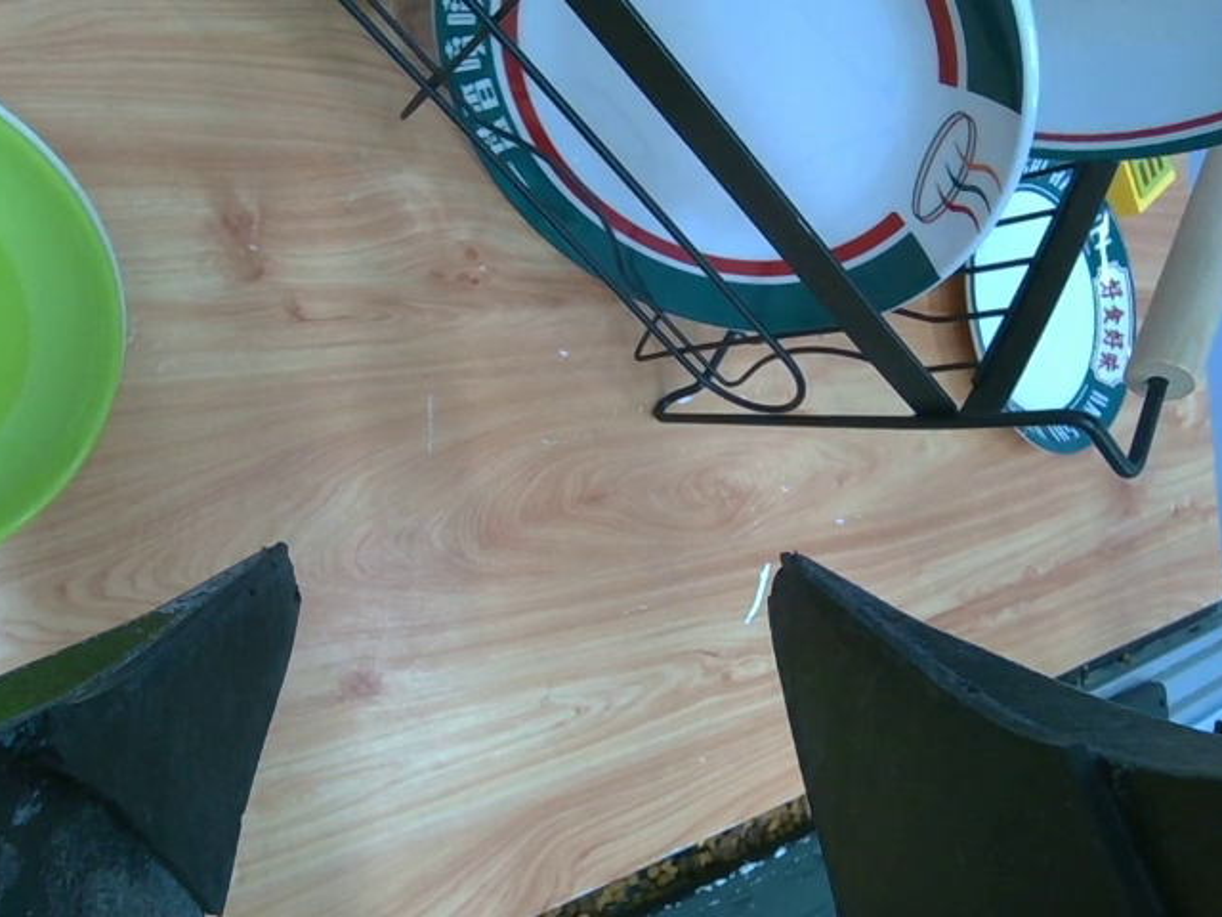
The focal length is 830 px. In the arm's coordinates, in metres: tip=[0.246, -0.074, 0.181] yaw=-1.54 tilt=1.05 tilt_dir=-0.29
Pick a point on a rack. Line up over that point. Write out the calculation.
Rack: pixel (993, 367)
Going straight down, the gripper lands at: (301, 544)
Offset right in the image: about 0.189 m
Offset up in the image: about 0.060 m
Image right, in the arm's axes = (cos(yaw), sin(yaw)) = (cos(-1.54), sin(-1.54)) = (0.031, -1.000)
Image up, in the arm's axes = (-sin(yaw), cos(yaw)) = (1.000, 0.031)
Move = offset right * image right + offset up * image up = 0.189 * (0.031, -1.000) + 0.060 * (1.000, 0.031) = (0.066, -0.187) m
Goal = tip + move = (0.246, -0.074) + (0.066, -0.187) = (0.312, -0.261) m
Distance to move = sqrt(0.066^2 + (-0.187)^2) = 0.198 m
Already lined up (within 0.02 m)? 0.198 >= 0.02, so no
